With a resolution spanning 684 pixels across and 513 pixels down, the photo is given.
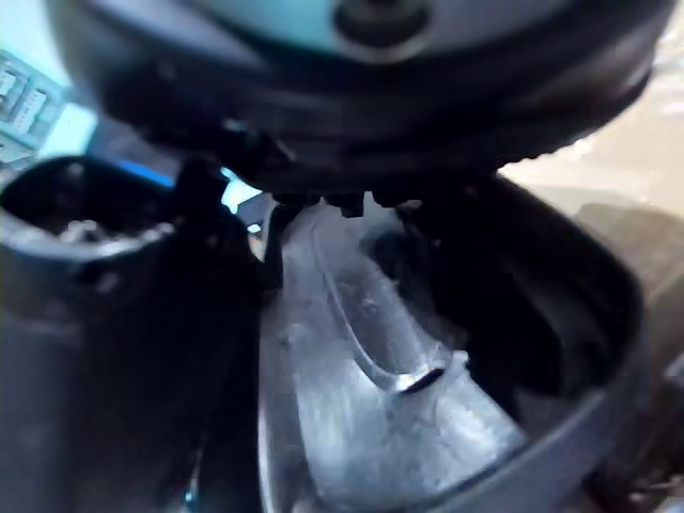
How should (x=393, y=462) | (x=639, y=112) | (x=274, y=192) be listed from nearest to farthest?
1. (x=274, y=192)
2. (x=393, y=462)
3. (x=639, y=112)

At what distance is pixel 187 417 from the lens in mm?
64

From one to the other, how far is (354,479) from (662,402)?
0.07 metres

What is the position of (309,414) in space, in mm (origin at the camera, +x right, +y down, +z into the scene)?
(-15, 54, 117)

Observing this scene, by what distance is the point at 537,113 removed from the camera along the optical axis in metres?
0.05

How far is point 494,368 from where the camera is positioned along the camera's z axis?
7.4cm

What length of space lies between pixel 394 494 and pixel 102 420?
0.06 metres

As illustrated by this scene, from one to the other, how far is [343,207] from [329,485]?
0.08 m

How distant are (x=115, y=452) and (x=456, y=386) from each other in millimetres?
68

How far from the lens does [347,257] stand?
13.0cm

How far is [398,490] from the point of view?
76 millimetres

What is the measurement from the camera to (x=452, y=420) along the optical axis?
0.244 feet

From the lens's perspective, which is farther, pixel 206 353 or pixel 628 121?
pixel 628 121

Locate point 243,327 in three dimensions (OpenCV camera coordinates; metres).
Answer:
(-0.026, 0.015, 0.079)

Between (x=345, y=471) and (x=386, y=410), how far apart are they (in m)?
0.02

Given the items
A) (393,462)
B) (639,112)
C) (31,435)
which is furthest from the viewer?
(639,112)

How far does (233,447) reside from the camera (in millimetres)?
87

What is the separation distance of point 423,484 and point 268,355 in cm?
6.0

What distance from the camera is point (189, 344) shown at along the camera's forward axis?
2.32 inches

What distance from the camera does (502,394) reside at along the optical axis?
0.227ft

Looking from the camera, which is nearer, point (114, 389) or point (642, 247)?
point (114, 389)

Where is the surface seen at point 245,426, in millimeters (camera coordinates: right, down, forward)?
(-28, 44, 87)

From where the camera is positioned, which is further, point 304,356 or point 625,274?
point 304,356
